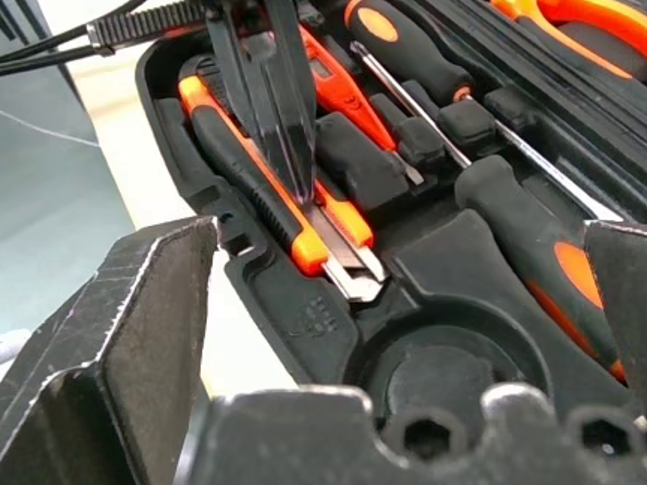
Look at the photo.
Q1. Point (487, 3) is it farther from camera than point (550, 147)? Reply YES or NO.
A1. YES

Q2. Distance, point (369, 357) to point (586, 142) in m? Roughly is fine.
A2. 0.12 m

Q3. I'd like to know which is nearer the camera: point (156, 268) or point (586, 142).
A3. point (156, 268)

Q4. camera to point (369, 357) distance pls
[m] Roughly is fine.
A4. 0.19 m

Q5. point (99, 138) further than 0.15 m from cam
Reply YES or NO.
A5. YES

Q6. Need depth of point (477, 255) from the camera. [m] Roughly is fine.
A6. 0.19 m

